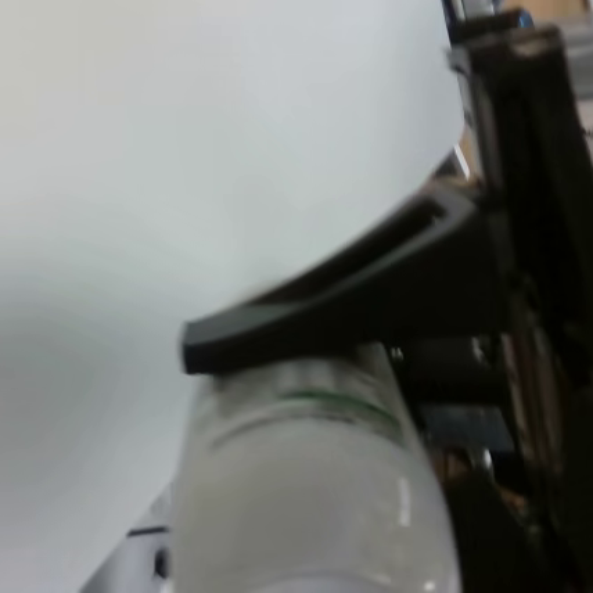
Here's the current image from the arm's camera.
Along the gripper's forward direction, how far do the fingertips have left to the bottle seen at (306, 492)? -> about 0.018 metres
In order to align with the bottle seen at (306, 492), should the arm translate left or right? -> right
